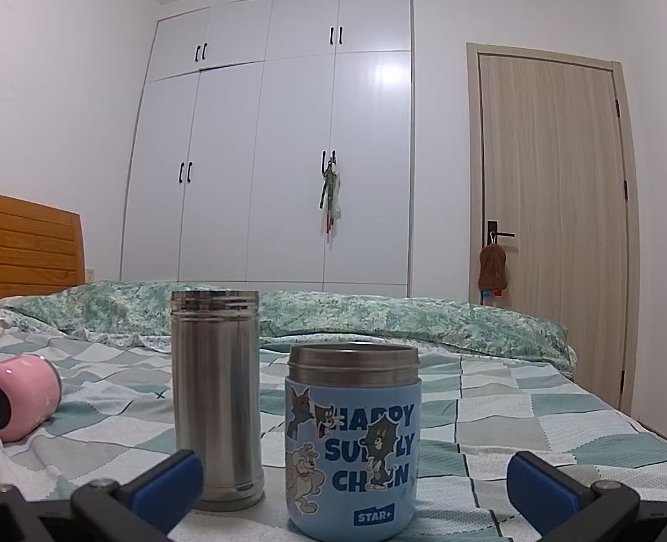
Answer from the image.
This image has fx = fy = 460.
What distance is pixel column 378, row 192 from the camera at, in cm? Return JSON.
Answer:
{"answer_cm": 237.7}
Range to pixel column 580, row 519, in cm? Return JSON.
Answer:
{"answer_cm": 6.5}
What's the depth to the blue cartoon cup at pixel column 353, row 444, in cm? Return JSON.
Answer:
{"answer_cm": 23.0}
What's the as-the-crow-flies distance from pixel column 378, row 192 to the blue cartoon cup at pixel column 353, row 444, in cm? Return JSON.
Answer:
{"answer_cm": 221.5}
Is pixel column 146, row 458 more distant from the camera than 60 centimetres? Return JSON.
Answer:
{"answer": false}
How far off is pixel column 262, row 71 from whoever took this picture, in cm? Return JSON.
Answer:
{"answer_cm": 259.4}
